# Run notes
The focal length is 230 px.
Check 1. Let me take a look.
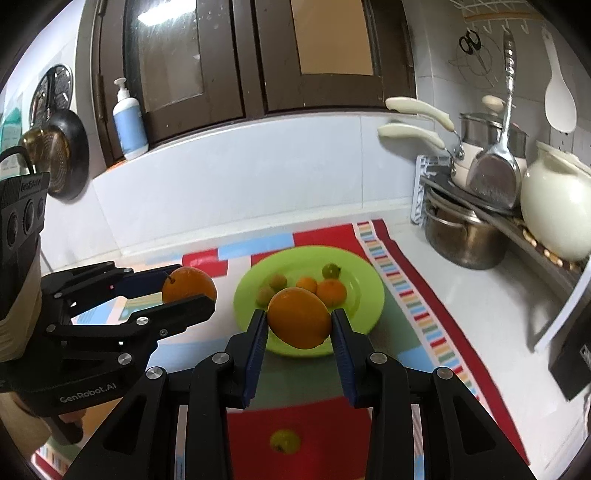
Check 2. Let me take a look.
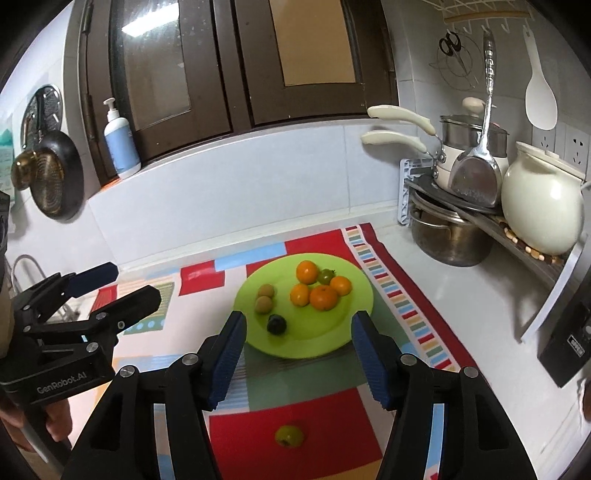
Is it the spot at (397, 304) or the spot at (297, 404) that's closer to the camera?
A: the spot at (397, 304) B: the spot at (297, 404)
B

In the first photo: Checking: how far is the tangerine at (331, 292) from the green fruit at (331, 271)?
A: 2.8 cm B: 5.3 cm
B

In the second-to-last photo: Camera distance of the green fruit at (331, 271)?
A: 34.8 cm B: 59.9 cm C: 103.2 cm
A

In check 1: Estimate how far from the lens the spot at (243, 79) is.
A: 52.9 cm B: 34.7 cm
B

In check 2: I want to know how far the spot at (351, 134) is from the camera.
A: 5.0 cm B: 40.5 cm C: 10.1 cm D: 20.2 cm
B

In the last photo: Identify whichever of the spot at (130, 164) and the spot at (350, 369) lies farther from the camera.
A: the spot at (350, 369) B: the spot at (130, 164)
B

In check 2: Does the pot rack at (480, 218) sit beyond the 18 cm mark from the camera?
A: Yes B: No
A

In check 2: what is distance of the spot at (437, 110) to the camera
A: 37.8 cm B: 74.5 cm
A

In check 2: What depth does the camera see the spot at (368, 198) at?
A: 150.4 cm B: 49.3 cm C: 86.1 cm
B

